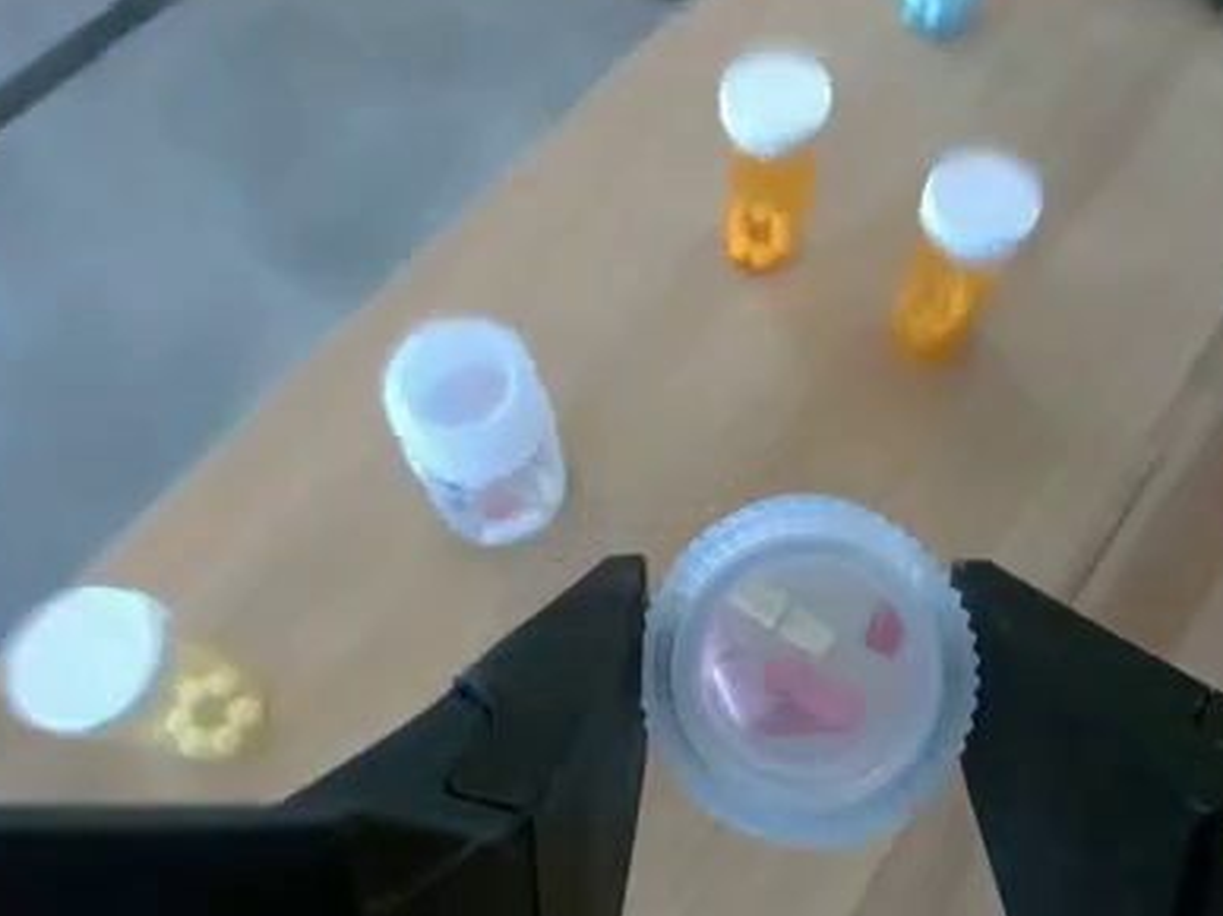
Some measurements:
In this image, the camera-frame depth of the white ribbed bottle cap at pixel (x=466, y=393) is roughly 215 mm.
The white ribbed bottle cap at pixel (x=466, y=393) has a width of 31 mm.
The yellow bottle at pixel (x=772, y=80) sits 250 mm from the camera.
